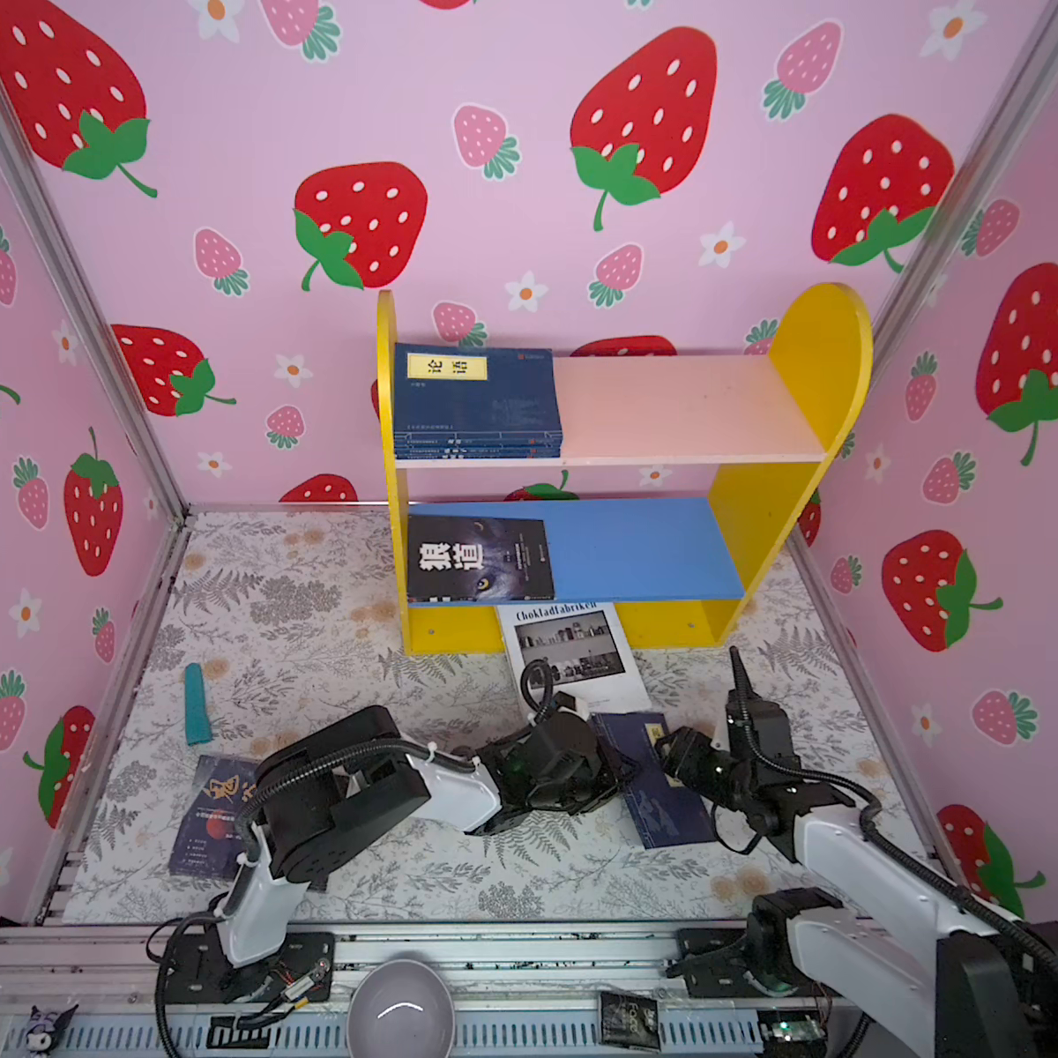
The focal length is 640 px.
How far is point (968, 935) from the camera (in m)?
0.441
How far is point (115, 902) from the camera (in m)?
0.806
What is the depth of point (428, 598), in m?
0.919
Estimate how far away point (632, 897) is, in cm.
80.7
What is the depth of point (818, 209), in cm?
87.4
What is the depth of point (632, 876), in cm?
82.0
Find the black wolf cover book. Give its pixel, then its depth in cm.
(453, 558), 95.4 cm
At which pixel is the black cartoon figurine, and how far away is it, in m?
(46, 1026), 0.692 m
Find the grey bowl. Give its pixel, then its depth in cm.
(399, 1008), 71.9 cm
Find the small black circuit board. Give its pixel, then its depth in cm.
(632, 1024), 69.9 cm
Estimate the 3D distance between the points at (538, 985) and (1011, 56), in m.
1.207
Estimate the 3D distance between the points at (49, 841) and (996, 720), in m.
1.249
